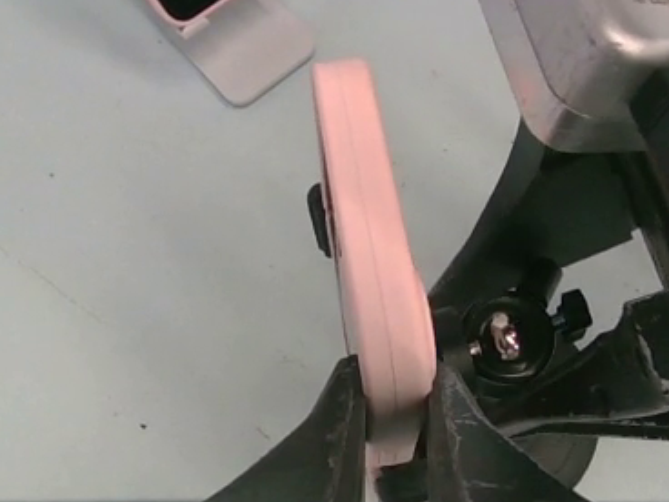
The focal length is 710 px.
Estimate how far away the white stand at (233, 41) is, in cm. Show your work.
Real size ≈ 6.7 cm
Endpoints: (201, 71), (279, 0)
Apparent size = sqrt((279 - 201)^2 + (71 - 0)^2) = 105 px
Distance = focal length * real size / apparent size = 710 * 6.7 / 105 = 45.3 cm
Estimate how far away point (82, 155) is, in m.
0.425
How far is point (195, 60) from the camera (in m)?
0.435
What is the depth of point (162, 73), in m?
0.440
